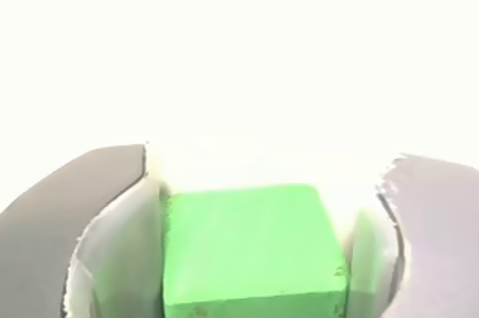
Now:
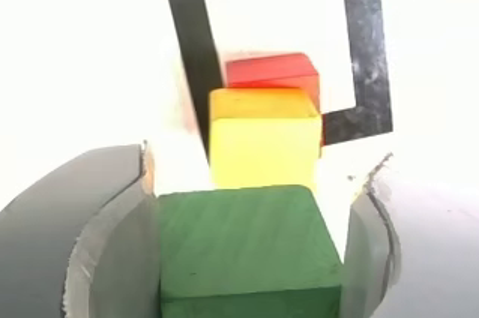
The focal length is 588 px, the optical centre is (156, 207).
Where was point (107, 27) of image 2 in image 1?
out of view
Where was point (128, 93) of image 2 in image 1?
out of view
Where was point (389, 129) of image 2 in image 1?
out of view
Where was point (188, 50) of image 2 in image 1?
out of view
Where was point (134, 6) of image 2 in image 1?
out of view
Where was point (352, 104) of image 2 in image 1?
out of view
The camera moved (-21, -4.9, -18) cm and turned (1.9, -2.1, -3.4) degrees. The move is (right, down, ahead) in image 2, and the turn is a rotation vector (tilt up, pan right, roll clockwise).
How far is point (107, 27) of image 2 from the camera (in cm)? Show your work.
In image 1: out of view, so can't triangulate
Depth by eye: about 28.5 cm
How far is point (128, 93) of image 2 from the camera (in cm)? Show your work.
In image 1: out of view, so can't triangulate
Depth by eye: about 30.0 cm
